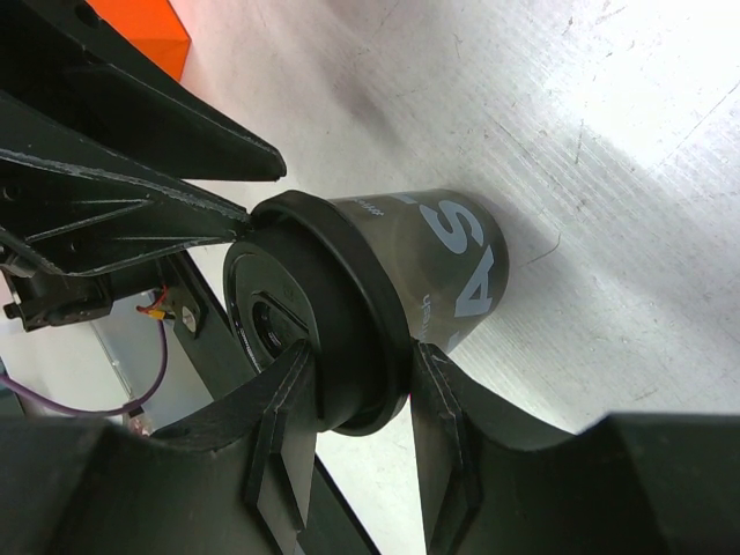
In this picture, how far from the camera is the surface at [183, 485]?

Around 4.6 cm.

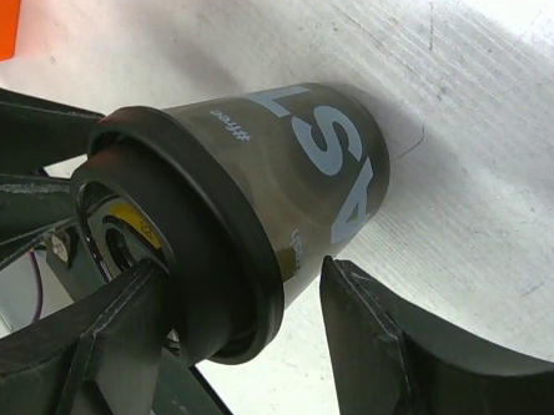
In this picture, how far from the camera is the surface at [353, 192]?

Around 17.1 cm.

